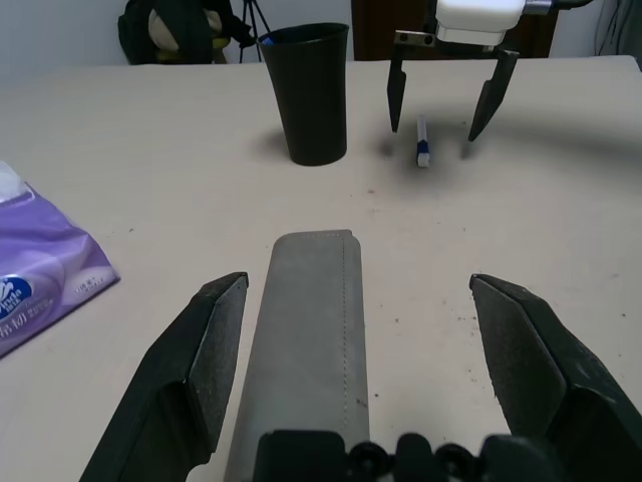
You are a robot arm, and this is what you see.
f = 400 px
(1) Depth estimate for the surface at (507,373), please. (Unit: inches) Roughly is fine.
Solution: 4in
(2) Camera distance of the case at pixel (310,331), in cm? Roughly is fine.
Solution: 20cm
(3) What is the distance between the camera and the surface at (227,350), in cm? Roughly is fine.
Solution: 10cm
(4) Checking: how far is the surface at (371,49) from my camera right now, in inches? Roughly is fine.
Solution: 84in
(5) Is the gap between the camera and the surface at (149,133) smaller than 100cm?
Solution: Yes
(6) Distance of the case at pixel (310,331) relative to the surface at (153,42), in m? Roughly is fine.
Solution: 1.70m
